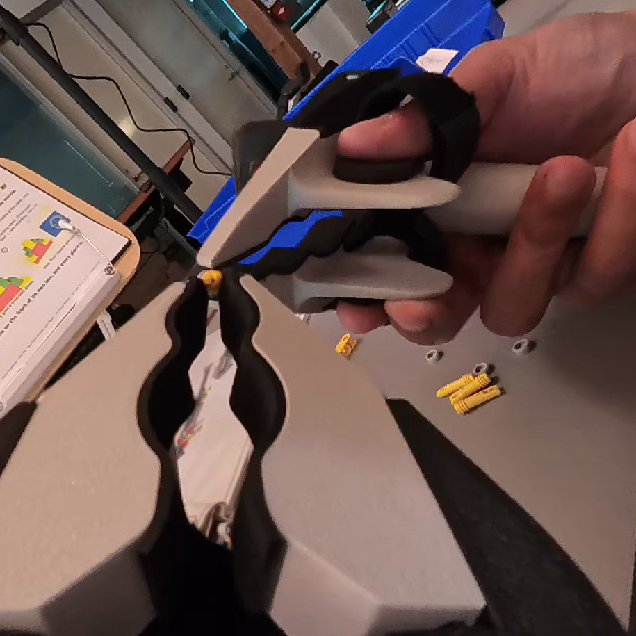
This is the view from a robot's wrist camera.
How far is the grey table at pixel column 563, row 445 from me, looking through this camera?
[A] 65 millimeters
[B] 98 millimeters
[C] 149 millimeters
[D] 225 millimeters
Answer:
D
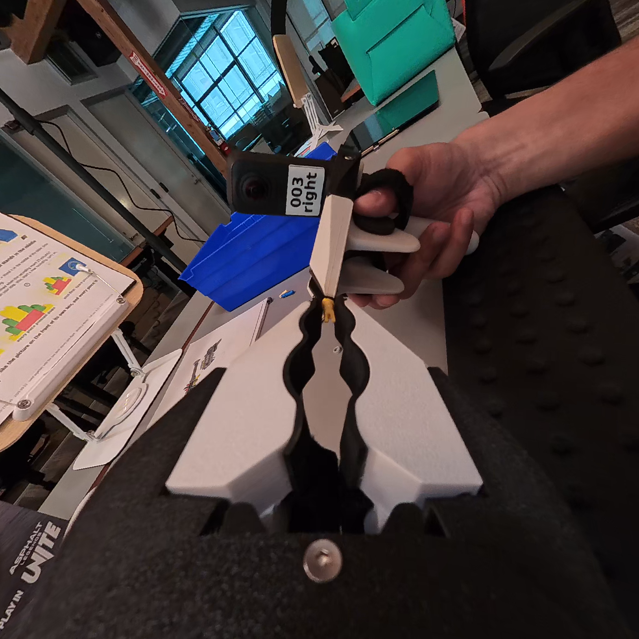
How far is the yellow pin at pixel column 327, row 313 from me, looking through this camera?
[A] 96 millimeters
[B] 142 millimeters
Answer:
B
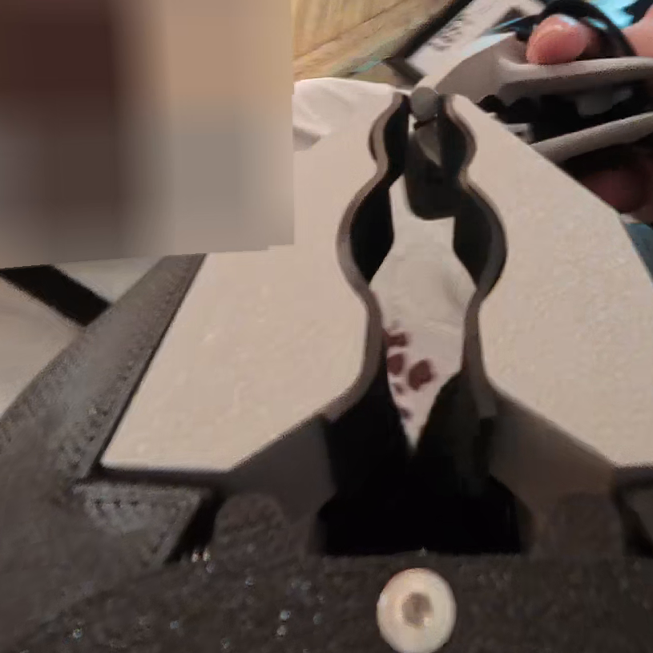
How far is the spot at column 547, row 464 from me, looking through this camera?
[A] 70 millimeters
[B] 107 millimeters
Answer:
A
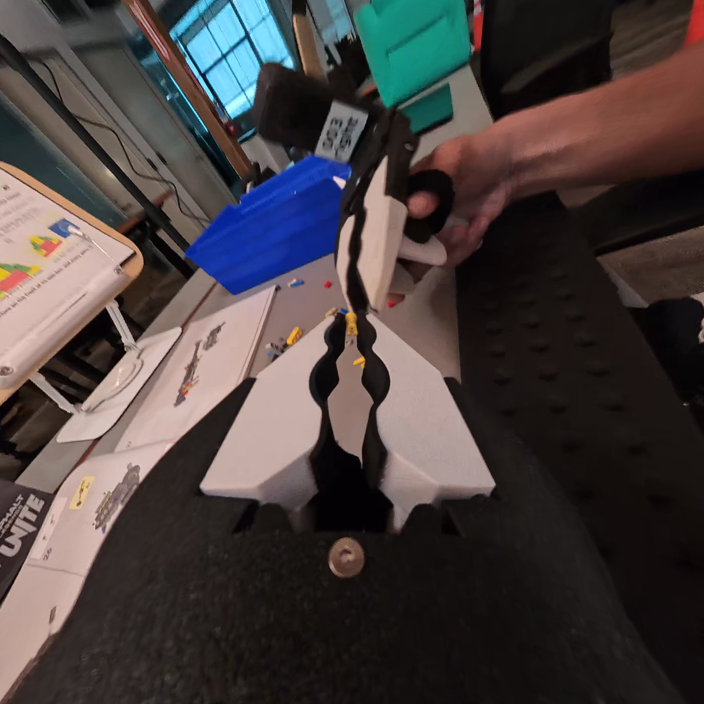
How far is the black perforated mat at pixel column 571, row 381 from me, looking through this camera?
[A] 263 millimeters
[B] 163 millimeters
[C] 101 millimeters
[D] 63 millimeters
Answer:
B
